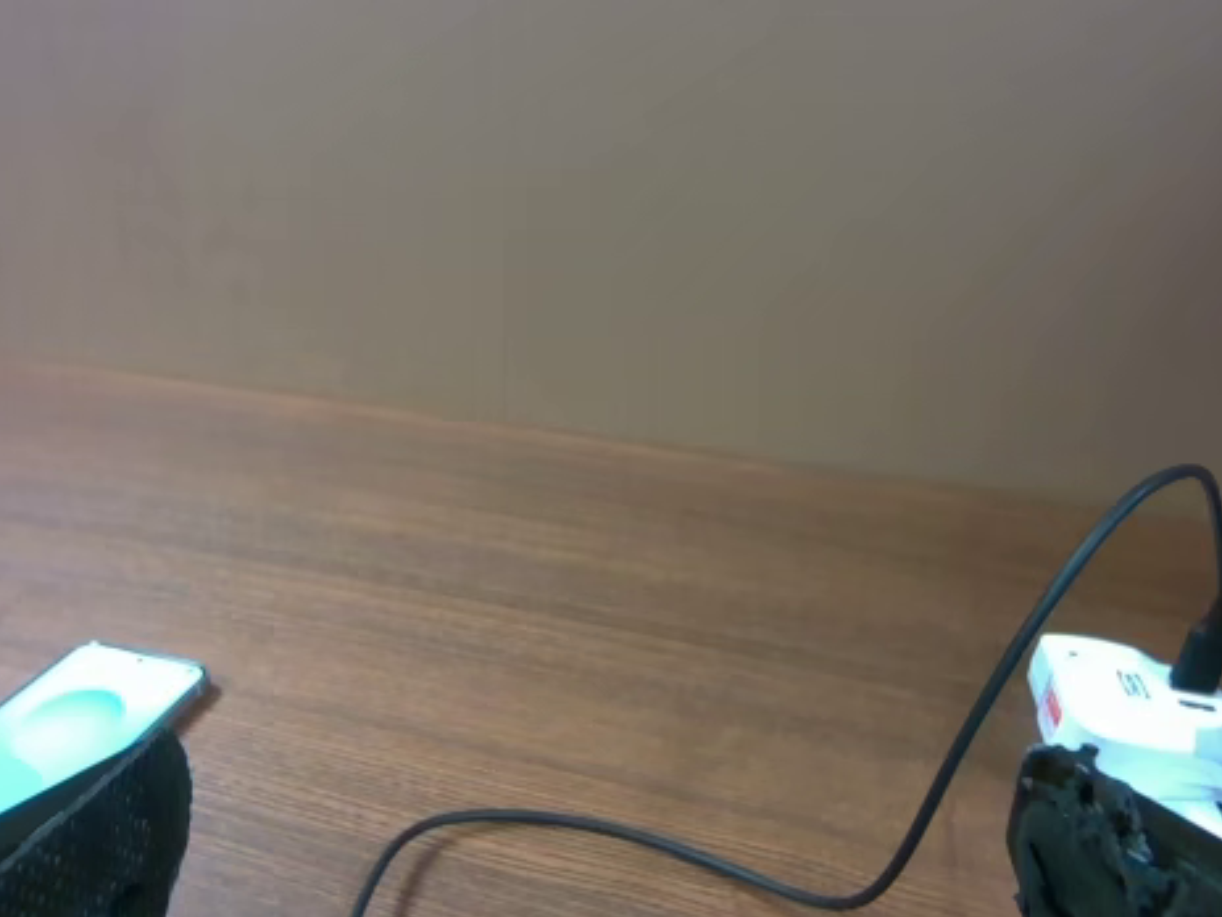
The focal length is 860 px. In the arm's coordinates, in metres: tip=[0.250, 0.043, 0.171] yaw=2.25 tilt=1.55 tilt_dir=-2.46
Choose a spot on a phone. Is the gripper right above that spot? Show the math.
Phone: at (111, 694)
Going straight down, the gripper lands: below the picture
Error right in the picture ≈ -0.196 m
Error up in the picture ≈ 0.206 m
Picture right, in the arm's axes = (cos(yaw), sin(yaw)) = (cos(2.25), sin(2.25)) = (-0.628, 0.778)
Picture up, in the arm's axes = (-sin(yaw), cos(yaw)) = (-0.778, -0.628)
Move = error right · picture right + error up · picture up = -0.196 · (-0.628, 0.778) + 0.206 · (-0.778, -0.628) = (-0.037, -0.282) m
New position = tip + move = (0.250, 0.043) + (-0.037, -0.282) = (0.213, -0.239) m
Length of the move = √((-0.037)² + (-0.282)²) = 0.284 m
Lined up (within 0.02 m)? 0.284 ≥ 0.02, so no
